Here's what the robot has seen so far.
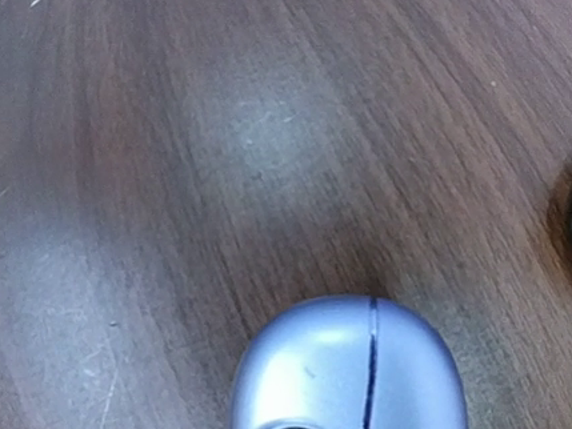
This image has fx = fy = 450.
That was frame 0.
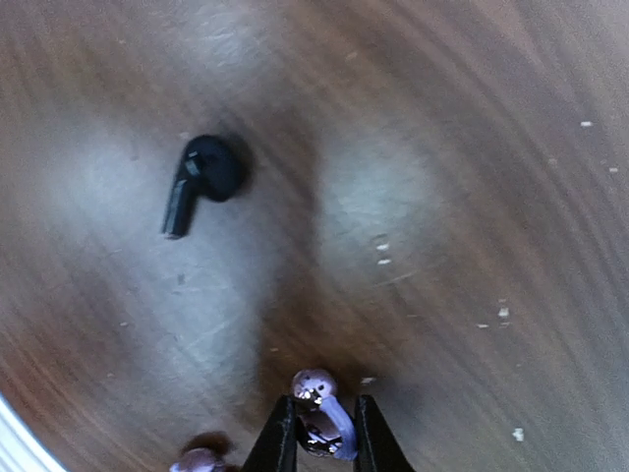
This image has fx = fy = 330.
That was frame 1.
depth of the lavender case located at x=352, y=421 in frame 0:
0.07 m
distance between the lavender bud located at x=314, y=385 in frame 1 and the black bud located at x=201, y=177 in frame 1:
0.06 m
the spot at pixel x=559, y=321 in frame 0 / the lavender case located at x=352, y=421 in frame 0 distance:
0.06 m
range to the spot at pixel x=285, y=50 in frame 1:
0.09 m
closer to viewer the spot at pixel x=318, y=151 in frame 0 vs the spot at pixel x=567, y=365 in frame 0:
the spot at pixel x=567, y=365 in frame 0
